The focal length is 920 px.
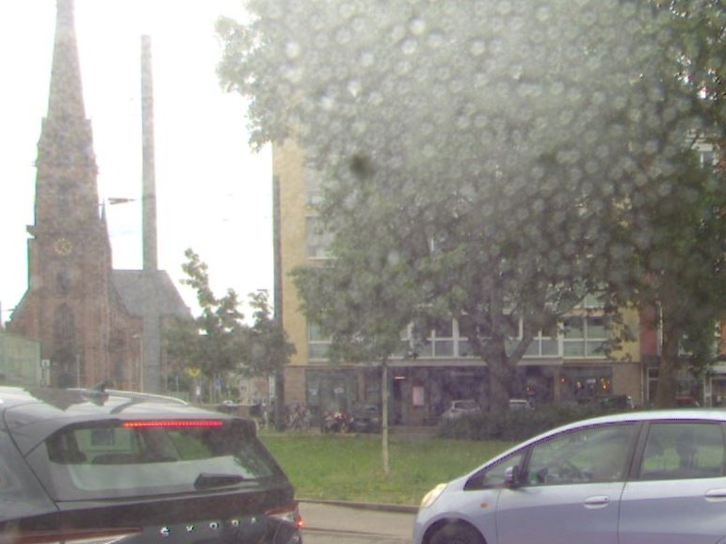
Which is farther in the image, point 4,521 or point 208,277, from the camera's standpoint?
point 208,277

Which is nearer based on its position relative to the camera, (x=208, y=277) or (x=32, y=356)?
(x=208, y=277)

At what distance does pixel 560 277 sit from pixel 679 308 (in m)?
5.66

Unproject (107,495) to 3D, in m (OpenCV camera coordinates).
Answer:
(-0.96, 0.82, 3.55)

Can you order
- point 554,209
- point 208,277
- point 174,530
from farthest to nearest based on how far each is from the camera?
point 208,277 > point 554,209 > point 174,530

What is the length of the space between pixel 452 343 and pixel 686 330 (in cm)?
1718

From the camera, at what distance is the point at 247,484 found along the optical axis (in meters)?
4.10

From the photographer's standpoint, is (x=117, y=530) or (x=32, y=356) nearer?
(x=117, y=530)

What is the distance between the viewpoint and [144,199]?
24278mm

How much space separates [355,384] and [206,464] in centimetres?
4738

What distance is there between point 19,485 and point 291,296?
4847 centimetres

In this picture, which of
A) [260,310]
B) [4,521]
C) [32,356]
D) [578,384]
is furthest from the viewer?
[578,384]

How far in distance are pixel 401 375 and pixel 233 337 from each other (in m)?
23.4

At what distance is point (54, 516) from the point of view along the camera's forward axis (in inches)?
133

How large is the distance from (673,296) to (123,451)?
93.7ft

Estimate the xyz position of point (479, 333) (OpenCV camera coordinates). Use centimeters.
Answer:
(532, 265, 4178)

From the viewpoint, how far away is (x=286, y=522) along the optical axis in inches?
170

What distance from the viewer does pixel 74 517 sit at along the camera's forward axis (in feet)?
11.3

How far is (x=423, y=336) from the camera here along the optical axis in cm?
4303

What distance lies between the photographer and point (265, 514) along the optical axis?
13.5 ft

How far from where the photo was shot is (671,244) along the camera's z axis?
2579cm

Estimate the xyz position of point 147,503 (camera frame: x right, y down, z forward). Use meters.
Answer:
(-0.83, 0.87, 3.63)

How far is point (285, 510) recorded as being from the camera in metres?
4.31
